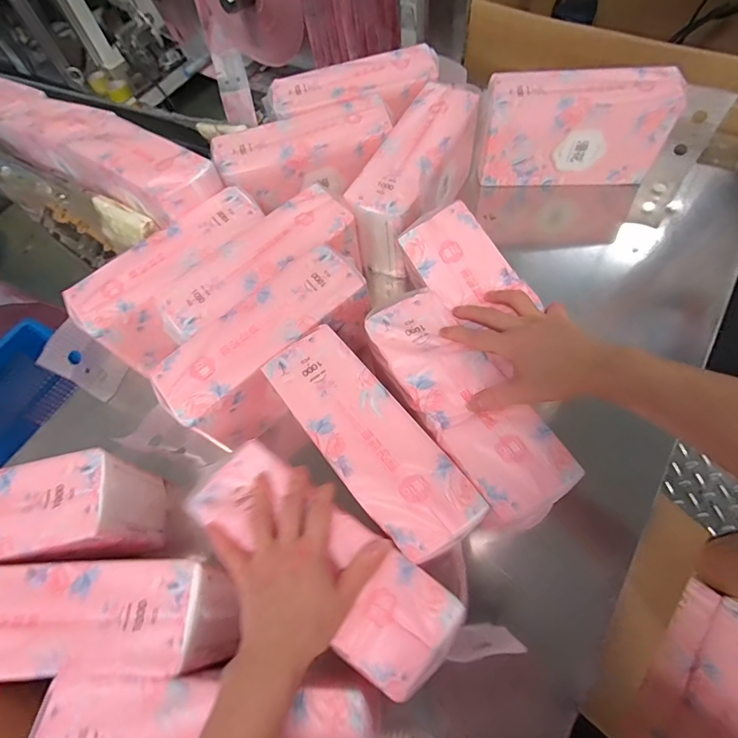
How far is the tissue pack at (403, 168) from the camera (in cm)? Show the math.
Opposite edges: (477, 92), (364, 267)
Physical span: about 30.4 cm
Span in the image = sqrt((477 - 364)^2 + (267 - 92)^2) = 208 px
Focal length: about 440 px
Depth = focal length * physical span / span in the image = 440 * 30.4 / 208 = 64.3 cm
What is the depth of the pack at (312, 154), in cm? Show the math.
Opposite edges: (220, 175), (392, 127)
Physical span: about 26.2 cm
Span in the image = sqrt((392 - 220)^2 + (175 - 127)^2) = 179 px
Depth = focal length * physical span / span in the image = 440 * 26.2 / 179 = 64.4 cm
